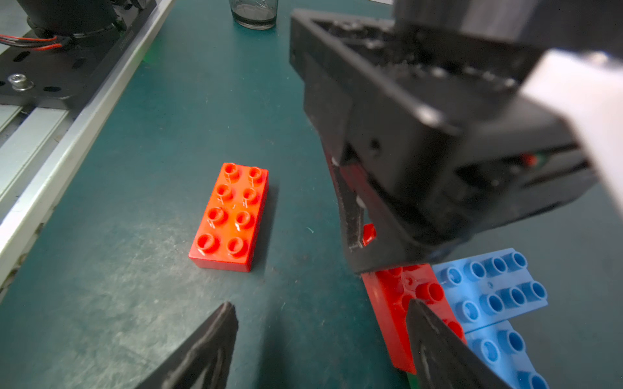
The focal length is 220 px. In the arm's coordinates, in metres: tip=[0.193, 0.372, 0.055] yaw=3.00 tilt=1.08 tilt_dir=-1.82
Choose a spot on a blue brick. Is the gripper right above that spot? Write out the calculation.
Blue brick: pixel (492, 289)
Where the gripper would land: (298, 328)
Offset right in the picture: about 0.112 m
Offset up in the picture: about 0.019 m
Picture right, in the arm's axes = (cos(yaw), sin(yaw)) = (cos(3.00), sin(3.00)) = (-0.990, 0.141)
Picture up, in the arm's axes = (-sin(yaw), cos(yaw)) = (-0.141, -0.990)
Move = offset right * picture right + offset up * picture up = 0.112 * (-0.990, 0.141) + 0.019 * (-0.141, -0.990) = (-0.114, -0.003) m
Goal = tip + move = (0.193, 0.372) + (-0.114, -0.003) = (0.079, 0.369) m
Distance to move = sqrt((-0.114)^2 + (-0.003)^2) = 0.114 m
Lined up (within 0.02 m)? 0.114 >= 0.02, so no
